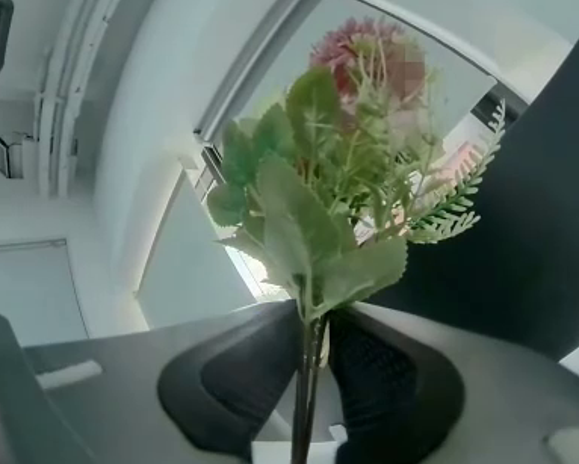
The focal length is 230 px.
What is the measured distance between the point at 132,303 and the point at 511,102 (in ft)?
7.202

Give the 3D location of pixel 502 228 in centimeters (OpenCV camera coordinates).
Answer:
(18.5, 0.6, 15.2)

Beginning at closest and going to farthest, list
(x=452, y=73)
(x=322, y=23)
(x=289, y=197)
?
(x=289, y=197), (x=452, y=73), (x=322, y=23)

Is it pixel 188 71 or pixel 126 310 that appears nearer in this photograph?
pixel 188 71

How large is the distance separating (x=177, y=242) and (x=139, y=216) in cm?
25.0

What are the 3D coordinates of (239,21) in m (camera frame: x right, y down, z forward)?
(-0.179, -0.633, 0.524)

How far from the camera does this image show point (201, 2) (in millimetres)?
504

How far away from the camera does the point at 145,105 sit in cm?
77.8

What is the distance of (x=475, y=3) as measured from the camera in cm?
16.7

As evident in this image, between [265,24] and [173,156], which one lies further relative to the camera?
[173,156]

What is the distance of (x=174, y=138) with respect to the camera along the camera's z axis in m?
0.784

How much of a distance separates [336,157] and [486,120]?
540mm

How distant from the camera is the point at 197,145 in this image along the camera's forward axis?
87.6 cm

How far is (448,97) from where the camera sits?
1.130 feet

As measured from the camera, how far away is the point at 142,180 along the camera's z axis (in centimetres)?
86.0

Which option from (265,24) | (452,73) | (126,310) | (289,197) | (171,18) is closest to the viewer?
(289,197)

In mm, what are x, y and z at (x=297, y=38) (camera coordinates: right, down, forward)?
(6, -563, 525)

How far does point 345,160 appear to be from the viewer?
3.56 inches

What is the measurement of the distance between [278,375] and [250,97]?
0.768 meters

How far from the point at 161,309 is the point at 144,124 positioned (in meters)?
0.968

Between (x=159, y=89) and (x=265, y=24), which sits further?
(x=159, y=89)

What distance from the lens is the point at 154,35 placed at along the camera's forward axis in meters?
0.748

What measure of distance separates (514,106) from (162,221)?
1.333 meters
